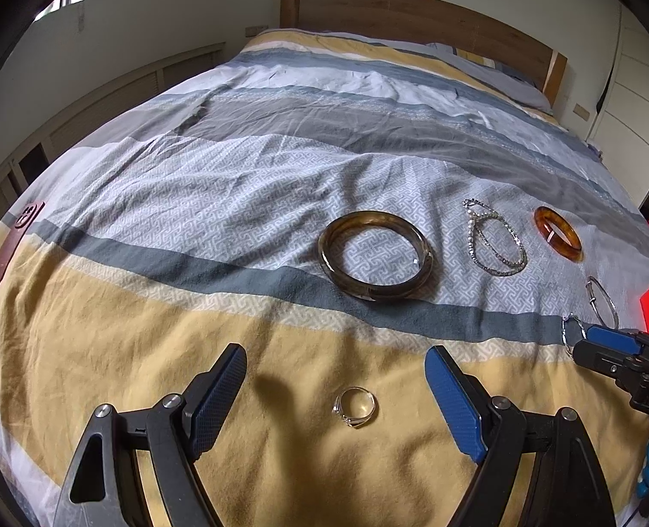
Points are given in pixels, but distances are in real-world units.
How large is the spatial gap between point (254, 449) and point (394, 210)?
7.36 inches

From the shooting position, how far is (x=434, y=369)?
98 millimetres

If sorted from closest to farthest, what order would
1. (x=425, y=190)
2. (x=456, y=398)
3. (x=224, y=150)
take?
1. (x=456, y=398)
2. (x=425, y=190)
3. (x=224, y=150)

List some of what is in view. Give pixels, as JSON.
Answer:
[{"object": "wooden headboard", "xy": [419, 14]}, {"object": "thin metal bangle", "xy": [603, 299]}, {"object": "amber bangle", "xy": [558, 233]}, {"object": "beaded silver chain bracelet", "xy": [495, 243]}, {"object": "dark red strap", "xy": [11, 237]}, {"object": "small silver ring", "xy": [355, 406]}]

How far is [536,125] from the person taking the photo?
62.2cm

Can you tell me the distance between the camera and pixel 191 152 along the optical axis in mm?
254

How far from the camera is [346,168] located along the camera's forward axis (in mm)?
232

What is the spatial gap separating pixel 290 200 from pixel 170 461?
18.4 centimetres

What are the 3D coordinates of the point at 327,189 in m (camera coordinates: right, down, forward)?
(0.002, -0.060, 0.209)

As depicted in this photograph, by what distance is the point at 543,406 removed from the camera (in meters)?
0.104

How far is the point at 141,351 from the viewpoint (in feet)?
0.395

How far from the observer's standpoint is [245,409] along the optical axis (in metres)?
0.107

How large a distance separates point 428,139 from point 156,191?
1.056 ft

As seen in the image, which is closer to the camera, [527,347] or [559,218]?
[527,347]

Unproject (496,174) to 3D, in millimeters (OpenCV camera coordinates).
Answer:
(215, -116, 271)

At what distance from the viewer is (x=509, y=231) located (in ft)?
0.661

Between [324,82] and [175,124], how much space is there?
0.342 meters

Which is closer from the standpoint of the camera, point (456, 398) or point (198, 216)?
point (456, 398)
